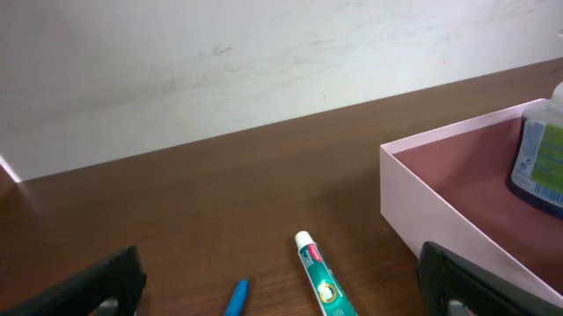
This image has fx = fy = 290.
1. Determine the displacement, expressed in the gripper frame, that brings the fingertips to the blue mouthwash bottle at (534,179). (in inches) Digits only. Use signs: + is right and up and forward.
(10.0, -2.8, 6.9)
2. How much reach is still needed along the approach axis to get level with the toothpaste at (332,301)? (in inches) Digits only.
3.5
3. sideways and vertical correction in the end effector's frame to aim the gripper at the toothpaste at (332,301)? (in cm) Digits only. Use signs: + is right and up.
(4.2, -13.8)
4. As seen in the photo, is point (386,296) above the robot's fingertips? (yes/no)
no
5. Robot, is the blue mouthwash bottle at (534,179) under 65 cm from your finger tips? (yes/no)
yes
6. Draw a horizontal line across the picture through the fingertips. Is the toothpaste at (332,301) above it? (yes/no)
no
